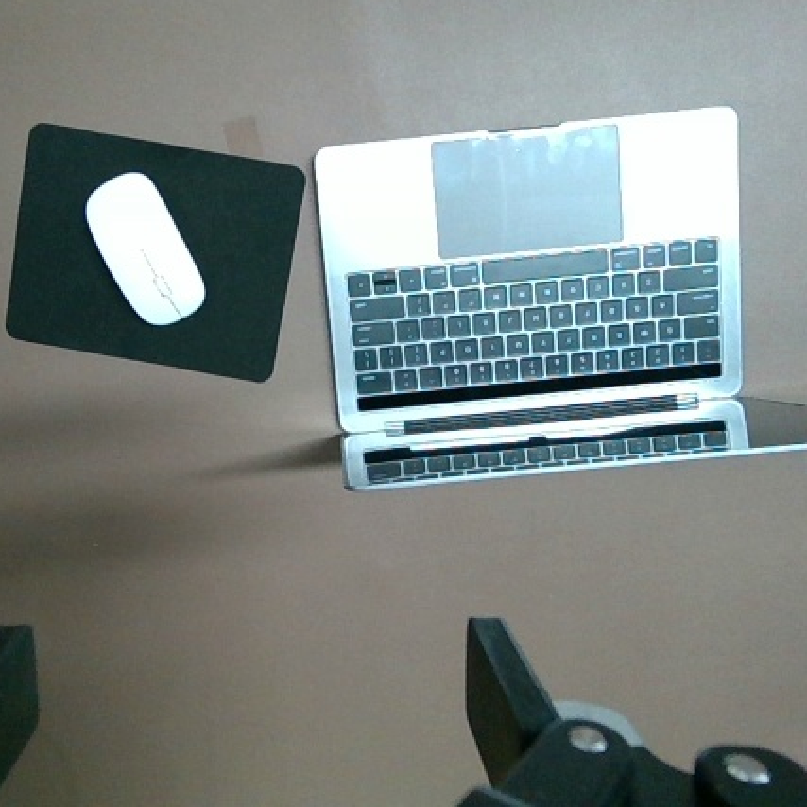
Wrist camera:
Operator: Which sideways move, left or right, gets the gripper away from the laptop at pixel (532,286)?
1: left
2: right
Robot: 1
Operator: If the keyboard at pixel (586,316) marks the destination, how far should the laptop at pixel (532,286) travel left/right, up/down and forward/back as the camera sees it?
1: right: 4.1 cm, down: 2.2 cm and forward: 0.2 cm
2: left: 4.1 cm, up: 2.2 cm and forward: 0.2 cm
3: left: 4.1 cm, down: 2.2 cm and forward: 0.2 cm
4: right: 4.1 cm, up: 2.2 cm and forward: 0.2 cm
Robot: 1
